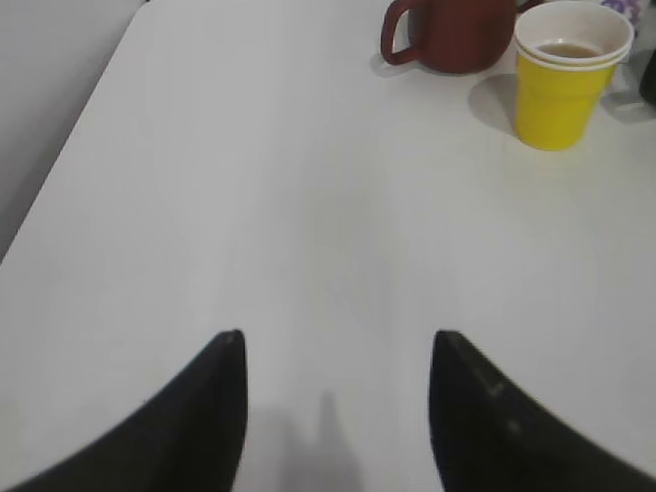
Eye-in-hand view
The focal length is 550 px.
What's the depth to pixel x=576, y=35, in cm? 37.5 cm.
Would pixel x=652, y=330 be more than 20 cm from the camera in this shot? yes
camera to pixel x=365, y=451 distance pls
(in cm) 28.1 cm from the camera.
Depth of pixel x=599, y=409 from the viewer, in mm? It's about 282 mm away.
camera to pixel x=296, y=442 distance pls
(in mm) That's 287 mm.
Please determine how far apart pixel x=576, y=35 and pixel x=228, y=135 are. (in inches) Around 10.5 in.
